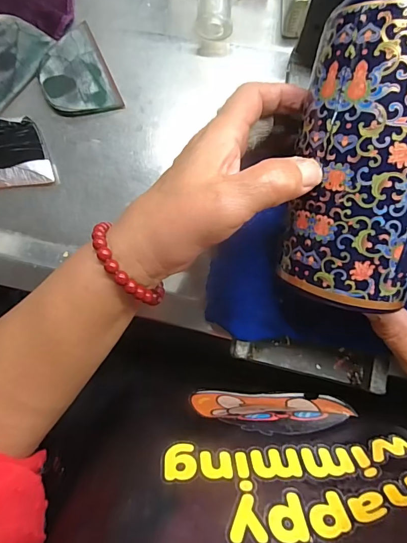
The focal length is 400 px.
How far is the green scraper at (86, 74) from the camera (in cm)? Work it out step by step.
Edge pixels: (79, 23), (119, 109)
Actual span ≈ 8.2 cm
Span in pixels = √((119 − 79)² + (109 − 23)²) = 95 px
Distance = focal length × actual span / span in pixels = 400 × 8.2 / 95 = 34.5 cm
